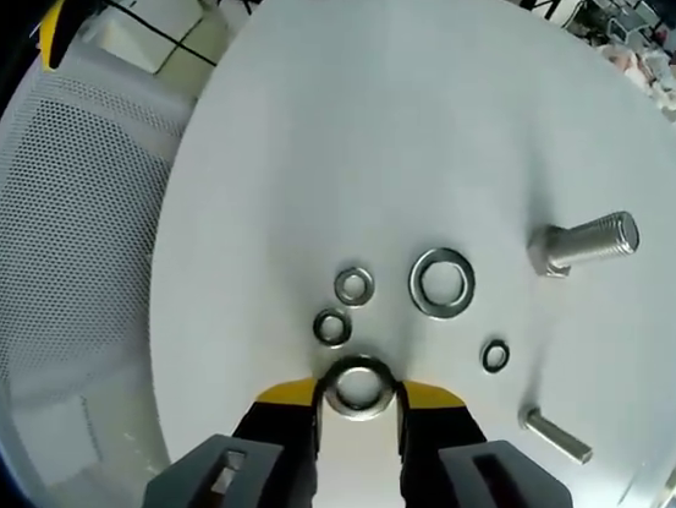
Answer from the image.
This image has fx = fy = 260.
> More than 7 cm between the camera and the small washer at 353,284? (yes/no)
Yes.
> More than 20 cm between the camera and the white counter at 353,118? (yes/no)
No.
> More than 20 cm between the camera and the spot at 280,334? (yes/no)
No.
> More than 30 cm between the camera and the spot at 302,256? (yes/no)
No.
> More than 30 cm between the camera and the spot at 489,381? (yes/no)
No.
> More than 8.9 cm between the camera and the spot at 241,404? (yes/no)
Yes.
